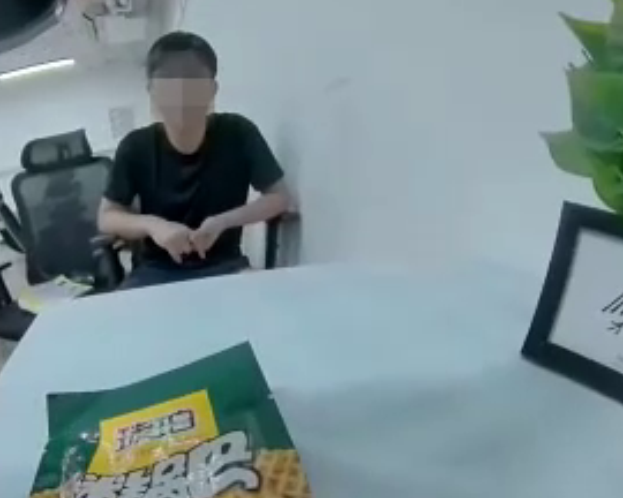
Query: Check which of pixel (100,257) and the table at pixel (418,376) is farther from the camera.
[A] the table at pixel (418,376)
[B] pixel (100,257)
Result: B
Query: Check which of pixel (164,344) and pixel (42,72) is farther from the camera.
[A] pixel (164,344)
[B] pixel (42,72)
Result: B
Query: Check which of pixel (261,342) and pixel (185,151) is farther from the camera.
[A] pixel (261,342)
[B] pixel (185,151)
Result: B
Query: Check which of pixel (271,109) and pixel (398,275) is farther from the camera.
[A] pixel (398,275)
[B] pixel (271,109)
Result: B
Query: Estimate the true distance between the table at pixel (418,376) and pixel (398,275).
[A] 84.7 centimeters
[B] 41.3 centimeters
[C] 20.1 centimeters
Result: C
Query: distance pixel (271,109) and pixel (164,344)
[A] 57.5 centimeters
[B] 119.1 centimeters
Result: B
